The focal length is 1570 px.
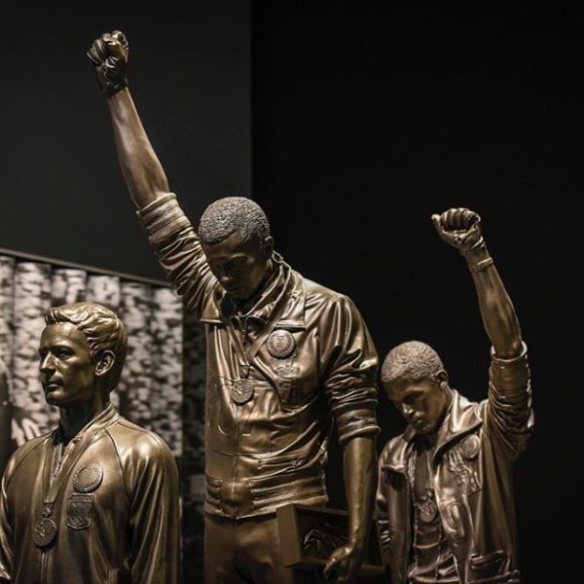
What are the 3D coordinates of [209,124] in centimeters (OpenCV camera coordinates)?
(-47, -95, 890)

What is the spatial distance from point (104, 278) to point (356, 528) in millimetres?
3257

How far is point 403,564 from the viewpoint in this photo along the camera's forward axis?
7.22 m

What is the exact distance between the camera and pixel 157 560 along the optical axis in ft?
15.8

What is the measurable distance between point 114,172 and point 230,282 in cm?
339

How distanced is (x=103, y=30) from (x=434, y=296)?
2.36 metres

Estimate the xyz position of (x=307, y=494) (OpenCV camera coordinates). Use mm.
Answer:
(48, 646, 5012)

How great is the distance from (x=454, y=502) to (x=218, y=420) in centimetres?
227

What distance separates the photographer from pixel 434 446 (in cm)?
730

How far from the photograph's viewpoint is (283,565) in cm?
493

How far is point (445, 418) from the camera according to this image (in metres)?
7.37

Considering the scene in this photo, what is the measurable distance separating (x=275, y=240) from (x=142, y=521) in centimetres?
435

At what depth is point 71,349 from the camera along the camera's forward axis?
16.4ft

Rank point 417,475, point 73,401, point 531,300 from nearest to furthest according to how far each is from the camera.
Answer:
point 73,401 < point 417,475 < point 531,300

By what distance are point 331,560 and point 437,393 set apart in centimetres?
255

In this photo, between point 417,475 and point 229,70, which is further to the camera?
point 229,70

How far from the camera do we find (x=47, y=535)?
15.9ft

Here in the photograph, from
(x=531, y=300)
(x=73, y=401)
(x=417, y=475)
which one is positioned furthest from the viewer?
(x=531, y=300)

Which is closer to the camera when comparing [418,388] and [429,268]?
[418,388]

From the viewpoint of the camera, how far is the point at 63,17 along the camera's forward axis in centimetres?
837

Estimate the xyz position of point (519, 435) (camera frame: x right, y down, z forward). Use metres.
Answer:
(1.03, 0.65, 7.12)

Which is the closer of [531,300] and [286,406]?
[286,406]

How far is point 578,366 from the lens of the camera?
28.3 ft
